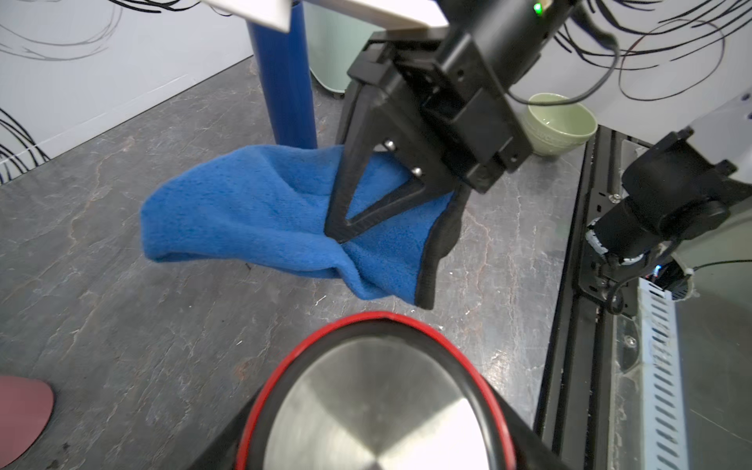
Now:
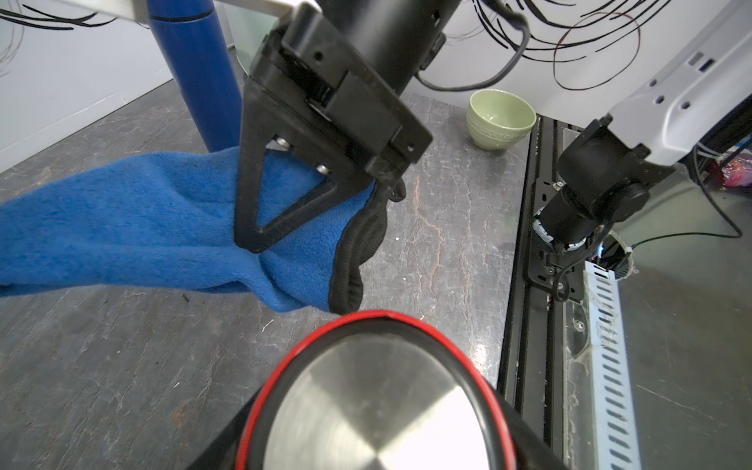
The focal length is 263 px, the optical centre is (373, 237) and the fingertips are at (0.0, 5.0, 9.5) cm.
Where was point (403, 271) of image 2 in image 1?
[450, 265]
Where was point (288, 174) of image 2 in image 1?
[380, 173]
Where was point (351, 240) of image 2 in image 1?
[439, 239]
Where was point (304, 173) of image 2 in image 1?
[394, 173]
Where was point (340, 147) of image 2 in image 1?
[439, 153]
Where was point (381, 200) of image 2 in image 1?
[461, 204]
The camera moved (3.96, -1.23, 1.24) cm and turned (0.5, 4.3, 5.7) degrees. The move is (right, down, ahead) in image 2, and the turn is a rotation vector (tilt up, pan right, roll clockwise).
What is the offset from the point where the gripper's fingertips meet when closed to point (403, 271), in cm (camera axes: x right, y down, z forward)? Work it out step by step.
Match in image 1: (450, 265)
Lens distortion: small
Corrected for the turn = (450, 265) rotated by (-0.5, -4.3, -5.7) degrees = (432, 260)
Disparity in x = 432 − 403 = 29 px
Pixels from centre = 432 − 373 = 59 px
Depth = (focal length × move right − pixels from centre × move ahead) / disparity = (263 × 3.96 − 59 × 1.24) / 29 = (1041.48 − 73.16) / 29 = 968.32 / 29 = 33.4 cm
Right of the camera ≈ 3.8 cm
Down from the camera ≈ 4.0 cm
Offset = (right, down, depth) − fingertips = (3.8, 4.0, 33.4) − (0.0, 5.0, 9.5) = (3.8, -1.0, 23.9) cm
Would closing now pinch that exact spot? no
